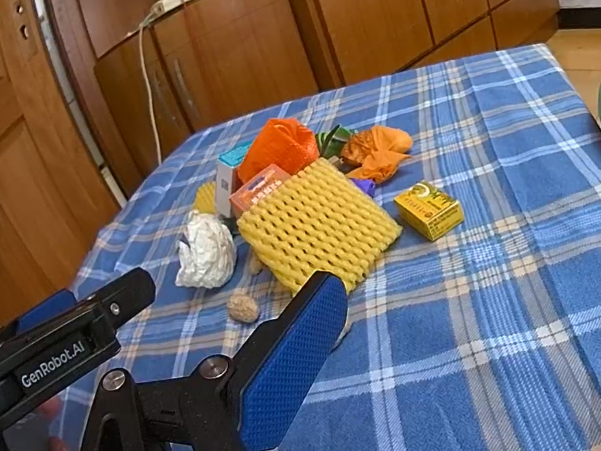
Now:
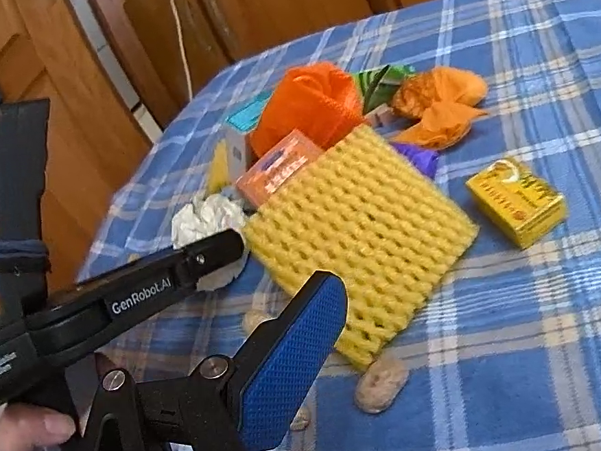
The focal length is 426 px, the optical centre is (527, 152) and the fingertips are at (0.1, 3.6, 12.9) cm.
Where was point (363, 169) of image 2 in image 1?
[322, 185]
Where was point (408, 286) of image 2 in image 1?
[351, 261]
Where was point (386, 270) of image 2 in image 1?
[337, 250]
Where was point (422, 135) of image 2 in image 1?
[363, 173]
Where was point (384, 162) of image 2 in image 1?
[337, 182]
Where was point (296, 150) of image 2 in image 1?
[273, 177]
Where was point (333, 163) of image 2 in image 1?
[301, 180]
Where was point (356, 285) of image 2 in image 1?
[316, 259]
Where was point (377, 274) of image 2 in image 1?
[330, 253]
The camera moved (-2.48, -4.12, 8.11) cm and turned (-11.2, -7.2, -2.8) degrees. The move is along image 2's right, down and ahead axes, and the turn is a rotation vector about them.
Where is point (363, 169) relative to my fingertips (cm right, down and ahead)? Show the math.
In image 1: (322, 185)
Lens distortion: noticeable, but triangulation still works here
Without the rotation = (322, 185) rotated by (11.2, 7.2, 2.8) degrees = (384, 93)
Parallax in y = 93 - 169 = -76 px
Pixels from centre = 93 - 152 = -59 px
Depth = (focal length × move down - pixels from centre × move ahead) / parallax = (426 × (-4.12) - (-59) × 8.11) / (-76) = (-1755.12 - (-478.49)) / (-76) = -1276.63 / (-76) = 16.8 cm
Right of the camera ≈ -6.8 cm
Down from the camera ≈ 0.7 cm
Offset = (right, down, depth) - fingertips = (-6.8, 0.7, 16.8) - (0.1, 3.6, 12.9) = (-6.9, -2.9, 3.9) cm
Between the fingers? no
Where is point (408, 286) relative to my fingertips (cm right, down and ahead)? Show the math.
In image 1: (351, 261)
Lens distortion: noticeable, but triangulation still works here
Without the rotation = (351, 261) rotated by (11.2, 7.2, 2.8) degrees = (412, 166)
Parallax in y = 166 - 286 = -120 px
Pixels from centre = 166 - 152 = 14 px
Depth = (focal length × move down - pixels from centre × move ahead) / parallax = (426 × (-4.12) - 14 × 8.11) / (-120) = (-1755.12 - 113.54) / (-120) = -1868.66 / (-120) = 15.6 cm
Right of the camera ≈ -4.7 cm
Down from the camera ≈ 5.2 cm
Offset = (right, down, depth) - fingertips = (-4.7, 5.2, 15.6) - (0.1, 3.6, 12.9) = (-4.8, 1.6, 2.7) cm
Between the fingers? no
